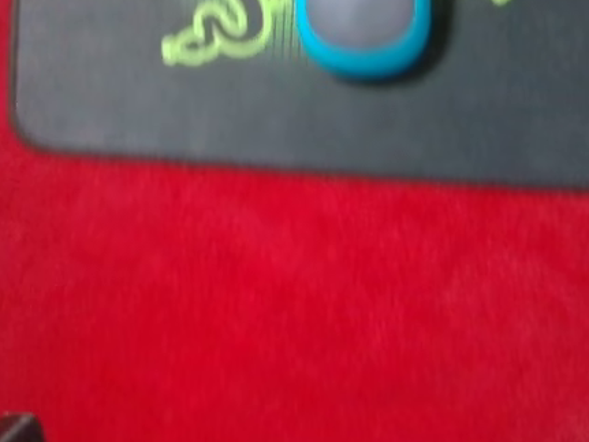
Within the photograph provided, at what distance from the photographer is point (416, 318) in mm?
370

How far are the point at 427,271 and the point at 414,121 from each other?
2.62 inches

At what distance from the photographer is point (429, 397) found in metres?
0.370

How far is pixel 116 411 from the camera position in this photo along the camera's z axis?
39.7cm

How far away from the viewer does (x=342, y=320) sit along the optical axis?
376mm

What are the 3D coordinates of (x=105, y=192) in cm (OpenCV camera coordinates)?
(-8.7, -1.3, 39.3)

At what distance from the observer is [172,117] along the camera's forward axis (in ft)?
1.251

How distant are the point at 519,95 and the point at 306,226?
0.109 metres

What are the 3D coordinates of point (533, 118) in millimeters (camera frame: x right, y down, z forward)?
(102, -44, 355)

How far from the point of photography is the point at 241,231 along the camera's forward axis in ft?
1.255

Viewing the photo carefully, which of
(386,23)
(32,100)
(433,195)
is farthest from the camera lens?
(32,100)

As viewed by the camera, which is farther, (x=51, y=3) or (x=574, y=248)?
(x=51, y=3)

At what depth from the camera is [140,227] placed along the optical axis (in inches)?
15.39

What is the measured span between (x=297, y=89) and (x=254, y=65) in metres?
0.022

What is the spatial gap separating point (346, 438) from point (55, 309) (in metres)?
0.150

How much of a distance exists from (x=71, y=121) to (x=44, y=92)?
1.8 cm

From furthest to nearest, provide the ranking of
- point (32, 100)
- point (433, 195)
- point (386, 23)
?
1. point (32, 100)
2. point (433, 195)
3. point (386, 23)

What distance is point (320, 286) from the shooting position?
37.7 cm

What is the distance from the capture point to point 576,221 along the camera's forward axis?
0.356 meters

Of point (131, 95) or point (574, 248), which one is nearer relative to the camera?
point (574, 248)

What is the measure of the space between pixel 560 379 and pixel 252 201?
159 mm

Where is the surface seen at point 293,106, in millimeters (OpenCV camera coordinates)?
(0, -51, 371)
